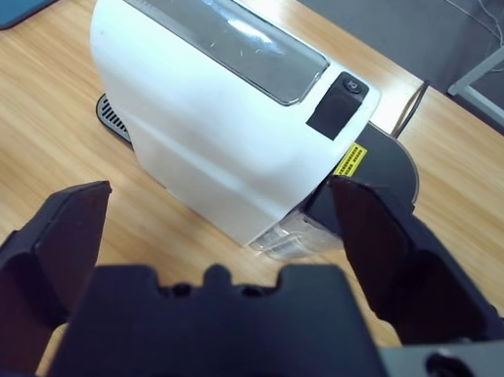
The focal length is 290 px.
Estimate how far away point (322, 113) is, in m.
0.173
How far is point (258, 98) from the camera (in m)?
0.178
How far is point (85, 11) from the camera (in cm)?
45.7
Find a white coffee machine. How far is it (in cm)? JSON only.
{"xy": [240, 115], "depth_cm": 18.5}
